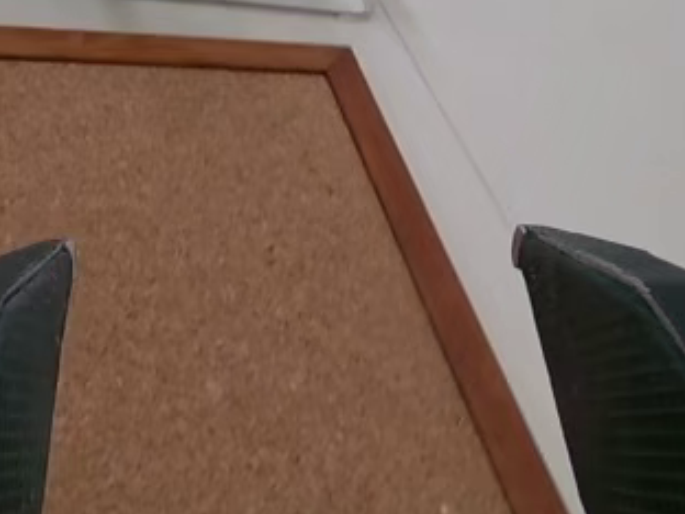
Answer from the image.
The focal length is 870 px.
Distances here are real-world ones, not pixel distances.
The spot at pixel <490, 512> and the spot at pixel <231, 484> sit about 8 cm from each other.
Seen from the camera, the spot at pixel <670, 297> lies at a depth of 8 cm.
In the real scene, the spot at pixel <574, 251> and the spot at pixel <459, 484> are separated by 18 cm, point to point.
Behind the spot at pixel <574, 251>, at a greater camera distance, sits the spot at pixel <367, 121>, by 26 cm.
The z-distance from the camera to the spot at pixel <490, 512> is 27 cm.
